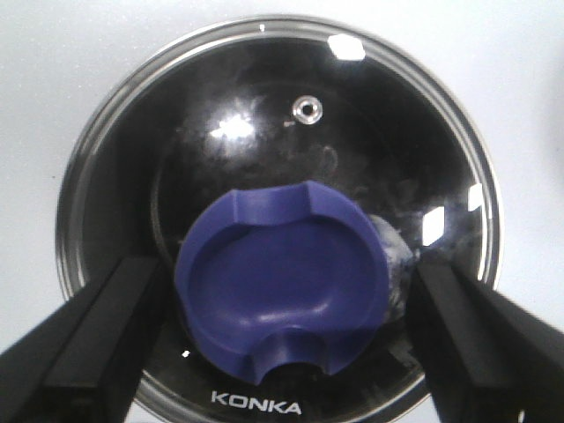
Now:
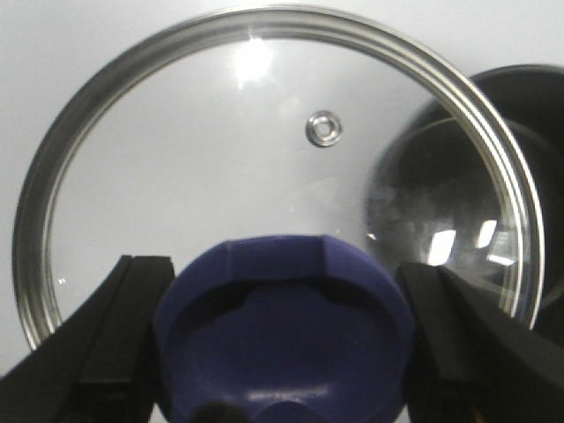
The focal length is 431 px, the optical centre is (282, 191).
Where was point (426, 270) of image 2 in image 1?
on the gripper
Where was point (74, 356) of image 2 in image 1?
on the gripper
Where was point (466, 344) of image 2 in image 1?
on the gripper
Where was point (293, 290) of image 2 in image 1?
moved
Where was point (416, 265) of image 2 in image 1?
on the gripper
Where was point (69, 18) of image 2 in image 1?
out of view
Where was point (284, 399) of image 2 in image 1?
moved
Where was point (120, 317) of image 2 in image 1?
on the gripper
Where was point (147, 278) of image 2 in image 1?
on the gripper
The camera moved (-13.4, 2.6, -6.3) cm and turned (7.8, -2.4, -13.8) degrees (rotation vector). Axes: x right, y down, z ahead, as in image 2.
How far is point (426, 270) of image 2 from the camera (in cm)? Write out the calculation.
Same point in image 1: it moves with the camera, so can't triangulate
Depth by eye ≈ 10.7 cm
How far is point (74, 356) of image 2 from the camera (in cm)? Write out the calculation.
Same point in image 1: it moves with the camera, so can't triangulate
Depth by eye ≈ 7.5 cm
